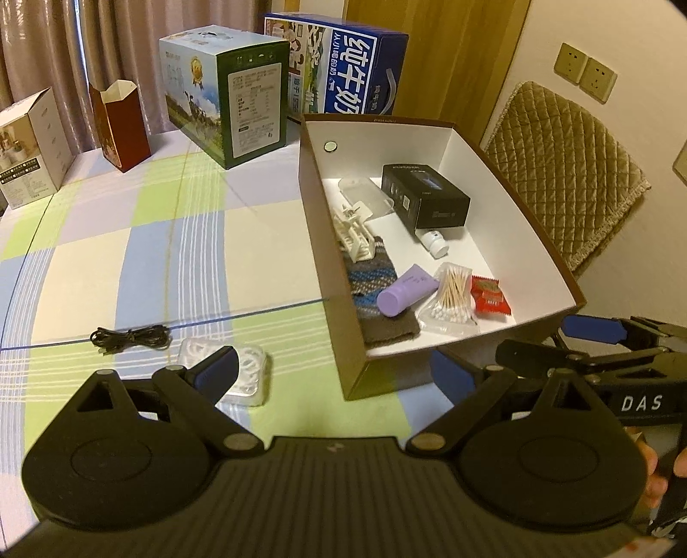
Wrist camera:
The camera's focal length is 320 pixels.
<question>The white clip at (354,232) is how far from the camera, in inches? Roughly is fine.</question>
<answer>15 inches</answer>
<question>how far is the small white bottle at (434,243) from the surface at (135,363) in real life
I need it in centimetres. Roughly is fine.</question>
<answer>39 centimetres</answer>
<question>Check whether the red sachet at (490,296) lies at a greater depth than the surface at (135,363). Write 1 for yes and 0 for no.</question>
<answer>1</answer>
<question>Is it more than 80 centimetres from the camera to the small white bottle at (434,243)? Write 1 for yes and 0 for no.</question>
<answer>0</answer>
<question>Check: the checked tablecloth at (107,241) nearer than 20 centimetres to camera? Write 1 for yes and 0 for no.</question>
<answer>0</answer>
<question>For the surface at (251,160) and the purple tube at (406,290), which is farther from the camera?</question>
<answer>The surface at (251,160)</answer>
